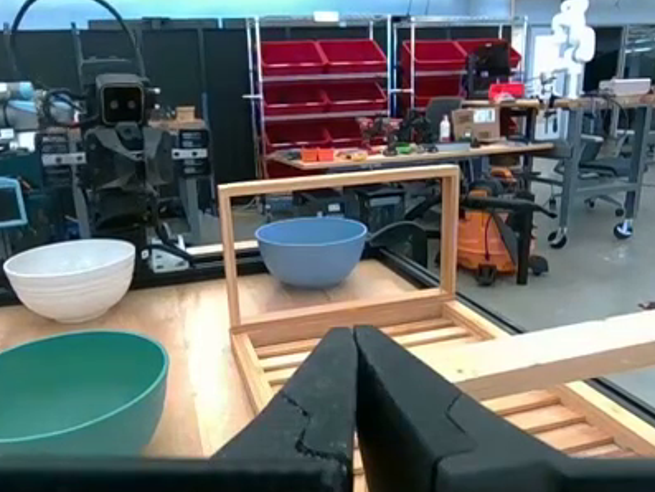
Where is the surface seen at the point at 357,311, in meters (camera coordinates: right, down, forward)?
(0.031, 0.070, 0.576)

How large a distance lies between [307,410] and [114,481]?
3.7 cm

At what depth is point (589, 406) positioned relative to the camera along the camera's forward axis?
394 millimetres

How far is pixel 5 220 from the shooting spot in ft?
8.074

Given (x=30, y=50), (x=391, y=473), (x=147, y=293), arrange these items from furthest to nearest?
(x=30, y=50) > (x=147, y=293) > (x=391, y=473)

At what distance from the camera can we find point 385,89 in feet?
13.581

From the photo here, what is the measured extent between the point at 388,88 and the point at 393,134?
76.8 centimetres

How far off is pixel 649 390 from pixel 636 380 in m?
0.068

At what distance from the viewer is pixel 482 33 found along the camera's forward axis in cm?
508.6

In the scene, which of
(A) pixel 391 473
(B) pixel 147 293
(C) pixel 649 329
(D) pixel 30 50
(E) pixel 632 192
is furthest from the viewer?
(E) pixel 632 192

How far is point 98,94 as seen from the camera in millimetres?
564

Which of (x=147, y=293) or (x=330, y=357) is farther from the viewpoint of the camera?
(x=147, y=293)

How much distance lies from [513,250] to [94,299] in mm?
2778

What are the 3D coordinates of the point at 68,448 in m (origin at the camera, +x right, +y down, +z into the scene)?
(-0.149, 0.116, 0.293)

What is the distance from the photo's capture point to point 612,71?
545.6 centimetres

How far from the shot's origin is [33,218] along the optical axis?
262.6 cm

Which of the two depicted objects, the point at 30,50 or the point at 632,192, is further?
the point at 632,192

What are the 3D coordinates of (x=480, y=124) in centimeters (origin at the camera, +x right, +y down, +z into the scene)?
(102.0, -81.1, 364.2)

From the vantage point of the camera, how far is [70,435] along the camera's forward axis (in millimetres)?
290

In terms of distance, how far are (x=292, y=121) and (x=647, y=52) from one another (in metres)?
3.812

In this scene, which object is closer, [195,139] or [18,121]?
[195,139]

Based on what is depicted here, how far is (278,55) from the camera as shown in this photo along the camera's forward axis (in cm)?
396.8

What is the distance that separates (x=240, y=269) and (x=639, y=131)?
3922 millimetres
